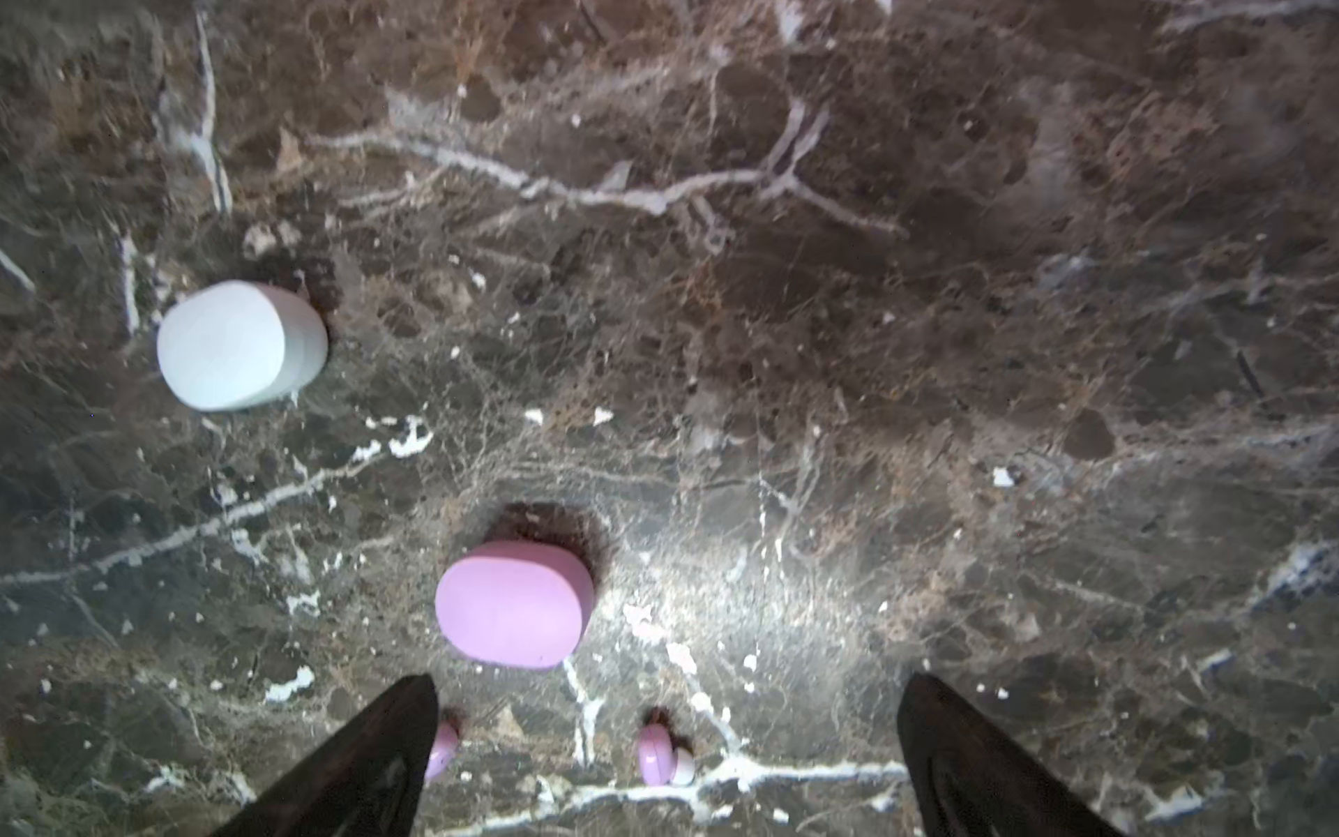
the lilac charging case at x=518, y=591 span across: 6.1 cm
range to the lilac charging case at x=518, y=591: 17.5 cm
